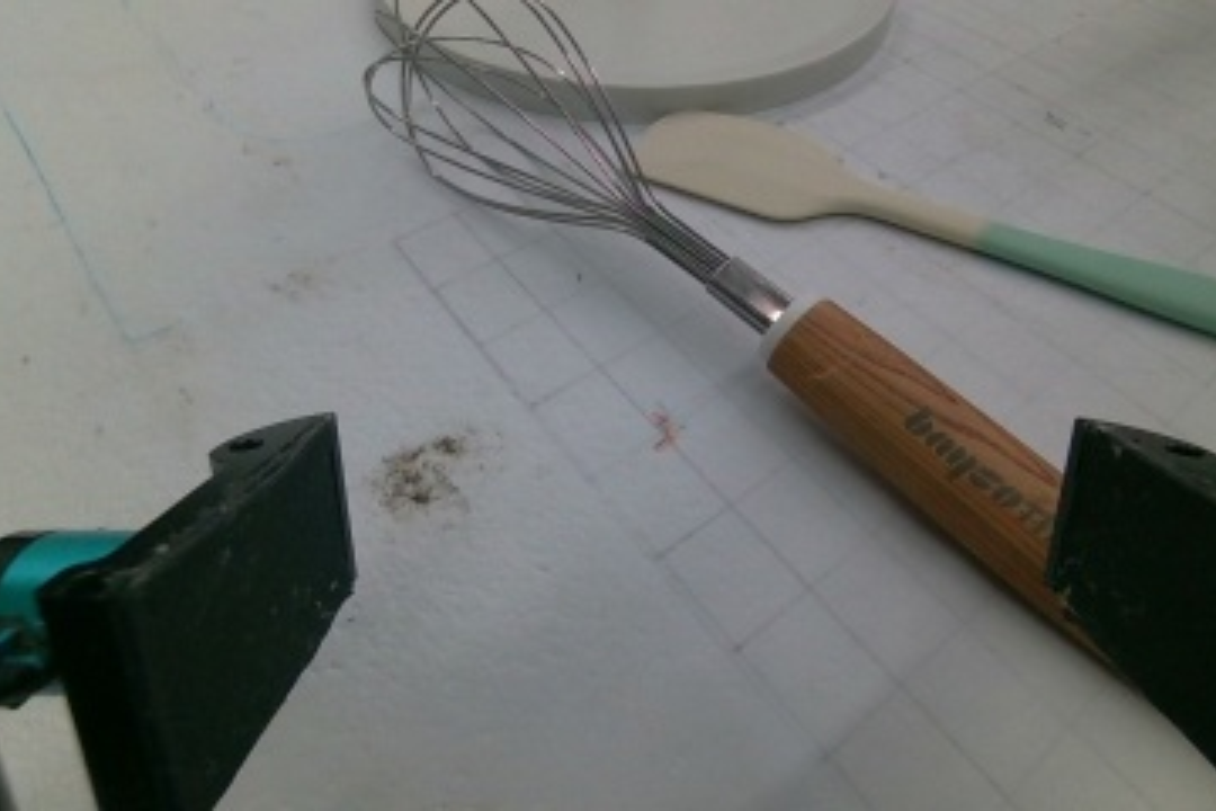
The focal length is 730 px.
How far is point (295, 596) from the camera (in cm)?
8.0
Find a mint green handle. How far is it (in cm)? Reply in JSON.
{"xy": [1204, 302], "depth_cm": 18.8}
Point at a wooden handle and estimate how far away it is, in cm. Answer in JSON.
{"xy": [960, 464], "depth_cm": 14.3}
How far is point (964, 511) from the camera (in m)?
0.143
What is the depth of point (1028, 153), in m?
0.235
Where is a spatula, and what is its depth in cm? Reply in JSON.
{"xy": [727, 160], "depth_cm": 22.5}
